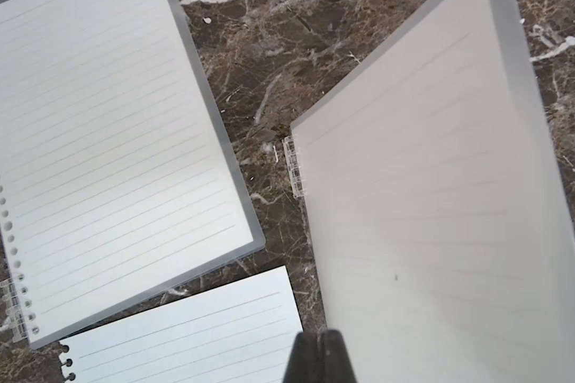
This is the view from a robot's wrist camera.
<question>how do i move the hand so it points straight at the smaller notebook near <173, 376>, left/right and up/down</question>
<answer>102 millimetres to the left, 163 millimetres down</answer>
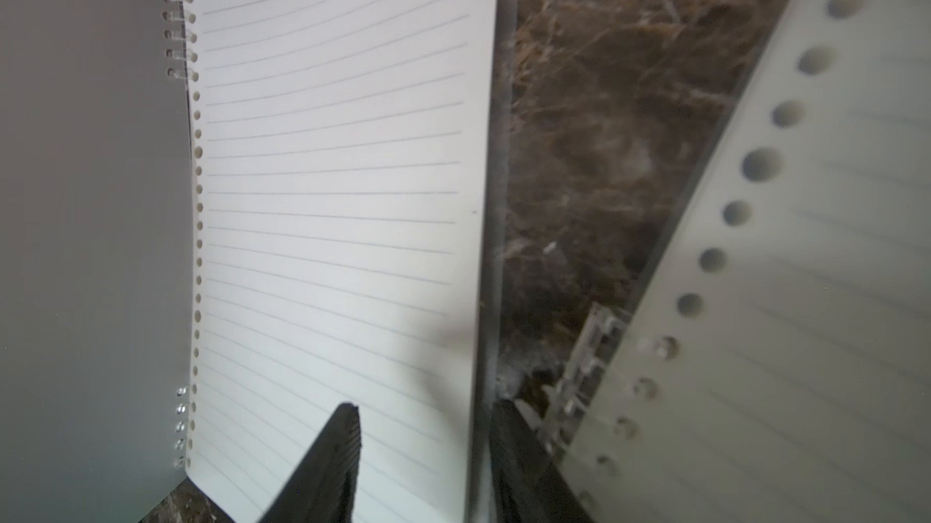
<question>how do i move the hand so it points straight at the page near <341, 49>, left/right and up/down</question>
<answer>35 millimetres to the left, 81 millimetres up</answer>
